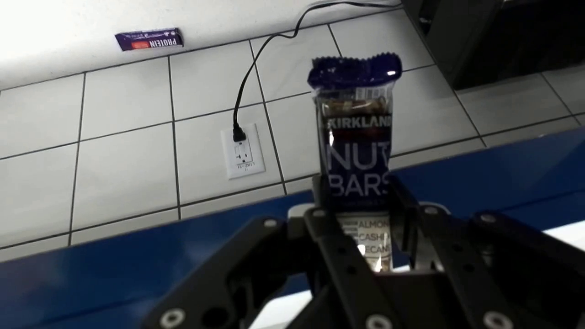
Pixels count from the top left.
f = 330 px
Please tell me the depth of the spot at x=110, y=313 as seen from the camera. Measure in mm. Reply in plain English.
The spot at x=110, y=313 is at a depth of 229 millimetres.

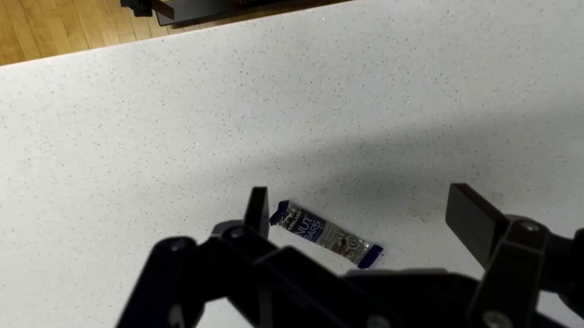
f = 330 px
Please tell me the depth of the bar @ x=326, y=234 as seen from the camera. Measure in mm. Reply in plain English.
The bar @ x=326, y=234 is at a depth of 454 millimetres.

